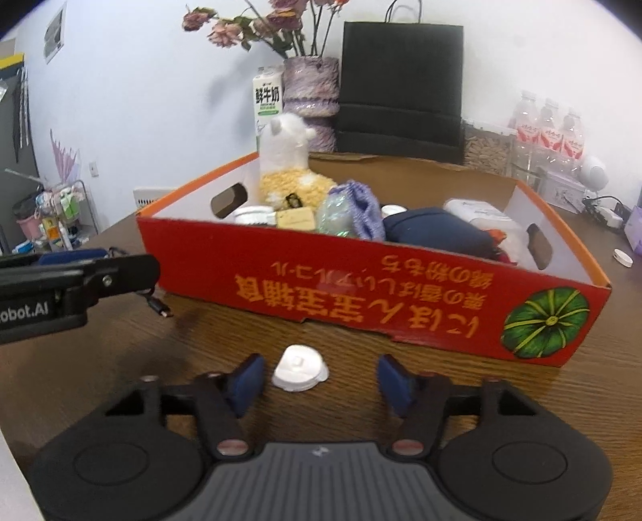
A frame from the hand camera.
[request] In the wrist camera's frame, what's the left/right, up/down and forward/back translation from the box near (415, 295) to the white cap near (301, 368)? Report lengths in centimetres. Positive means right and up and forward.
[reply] (-6.2, -4.1, +0.6)
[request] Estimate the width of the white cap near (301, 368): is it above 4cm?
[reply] no
